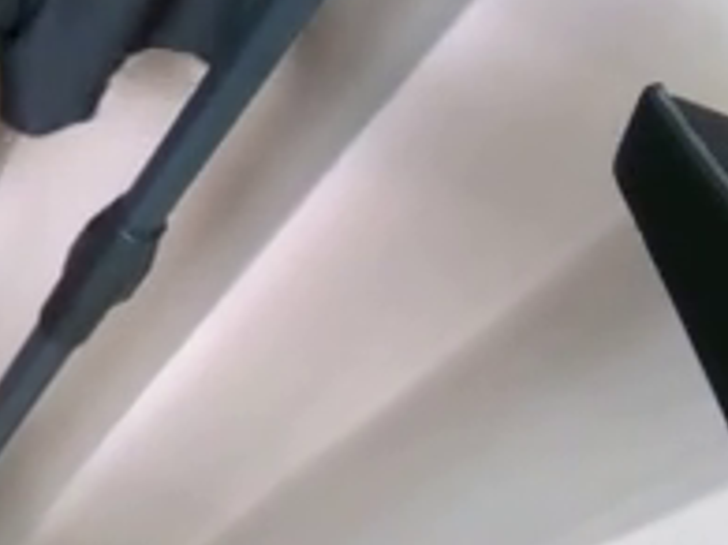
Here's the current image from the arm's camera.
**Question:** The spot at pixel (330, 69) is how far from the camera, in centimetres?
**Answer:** 66.5

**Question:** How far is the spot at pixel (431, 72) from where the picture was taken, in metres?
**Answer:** 0.623

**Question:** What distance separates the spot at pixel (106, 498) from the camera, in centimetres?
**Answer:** 98.7

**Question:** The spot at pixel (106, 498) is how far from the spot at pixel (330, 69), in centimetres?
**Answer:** 48.1

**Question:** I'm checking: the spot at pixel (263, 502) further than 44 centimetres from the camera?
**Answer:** Yep.

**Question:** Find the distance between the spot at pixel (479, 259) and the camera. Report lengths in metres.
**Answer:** 0.713

